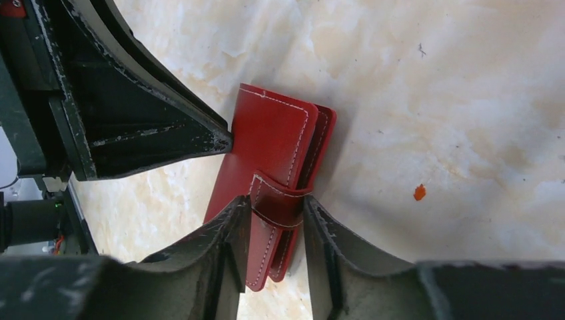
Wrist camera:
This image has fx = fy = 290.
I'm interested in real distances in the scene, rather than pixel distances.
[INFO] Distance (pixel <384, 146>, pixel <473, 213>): 4.6 centimetres
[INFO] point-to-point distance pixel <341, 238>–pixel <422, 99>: 7.8 centimetres
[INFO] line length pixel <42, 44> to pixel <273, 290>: 16.9 centimetres
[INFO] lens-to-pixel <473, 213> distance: 11.5 centimetres
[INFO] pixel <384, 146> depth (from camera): 13.9 centimetres
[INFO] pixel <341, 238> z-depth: 9.0 centimetres
